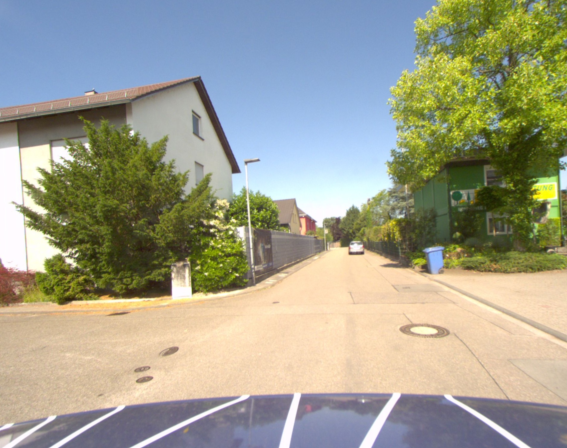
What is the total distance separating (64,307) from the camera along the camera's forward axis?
1004cm

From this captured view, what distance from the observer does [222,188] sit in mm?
19543

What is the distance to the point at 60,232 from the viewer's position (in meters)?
8.99

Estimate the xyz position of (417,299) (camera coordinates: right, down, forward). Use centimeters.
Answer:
(324, 184, 681)

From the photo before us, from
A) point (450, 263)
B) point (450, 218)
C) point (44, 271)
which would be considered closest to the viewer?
point (44, 271)

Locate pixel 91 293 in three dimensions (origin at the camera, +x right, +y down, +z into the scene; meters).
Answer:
(-6.98, 2.55, 10.95)

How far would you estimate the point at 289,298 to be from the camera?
355 inches

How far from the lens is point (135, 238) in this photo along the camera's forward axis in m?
8.57

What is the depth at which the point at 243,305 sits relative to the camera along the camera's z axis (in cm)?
826

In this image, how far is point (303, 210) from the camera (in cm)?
5883

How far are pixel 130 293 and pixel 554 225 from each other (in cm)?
2092

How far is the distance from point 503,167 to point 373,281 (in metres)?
7.09

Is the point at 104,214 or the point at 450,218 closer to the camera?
the point at 104,214

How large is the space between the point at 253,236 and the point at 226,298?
3.43 m

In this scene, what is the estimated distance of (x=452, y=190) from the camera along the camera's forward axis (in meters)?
17.5

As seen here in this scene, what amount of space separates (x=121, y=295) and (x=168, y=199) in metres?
3.46

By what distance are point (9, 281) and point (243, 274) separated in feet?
28.0

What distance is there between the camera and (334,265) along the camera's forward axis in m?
16.9

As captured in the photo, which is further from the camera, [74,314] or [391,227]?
[391,227]

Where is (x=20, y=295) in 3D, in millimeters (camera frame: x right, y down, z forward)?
(-9641, 2683, 11161)

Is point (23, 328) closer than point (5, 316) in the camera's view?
Yes

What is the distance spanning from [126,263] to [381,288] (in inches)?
319

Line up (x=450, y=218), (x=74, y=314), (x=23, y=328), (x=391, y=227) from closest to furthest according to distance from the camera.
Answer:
(x=23, y=328)
(x=74, y=314)
(x=450, y=218)
(x=391, y=227)
